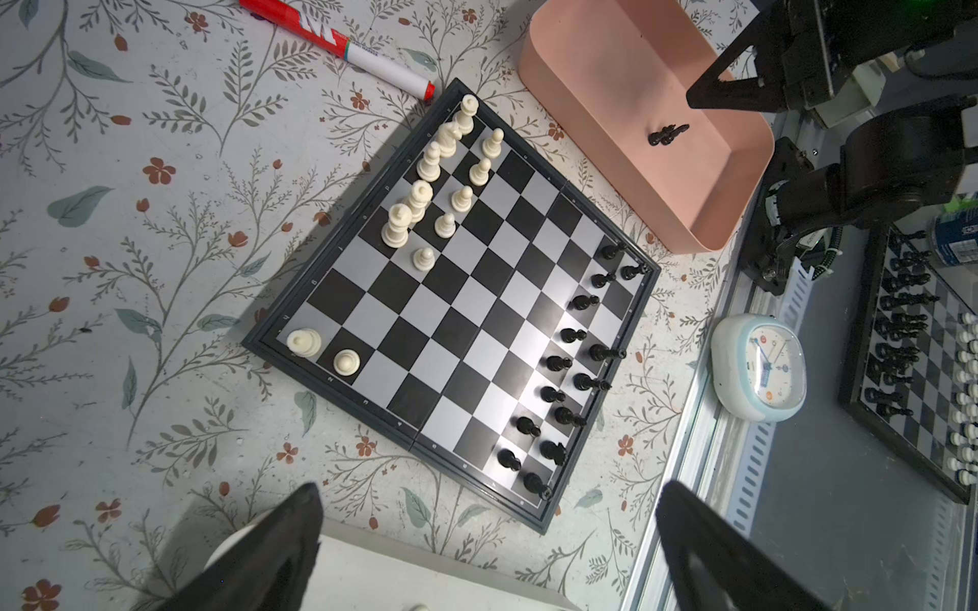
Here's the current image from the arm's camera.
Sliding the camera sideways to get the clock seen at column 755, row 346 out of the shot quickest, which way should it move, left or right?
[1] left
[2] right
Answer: [1]
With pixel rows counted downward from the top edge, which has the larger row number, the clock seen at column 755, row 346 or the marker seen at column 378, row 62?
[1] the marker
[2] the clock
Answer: [2]
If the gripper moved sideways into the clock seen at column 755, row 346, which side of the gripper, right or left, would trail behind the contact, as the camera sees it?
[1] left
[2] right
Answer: [1]
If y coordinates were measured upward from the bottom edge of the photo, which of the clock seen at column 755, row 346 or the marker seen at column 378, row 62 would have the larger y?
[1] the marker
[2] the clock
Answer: [1]
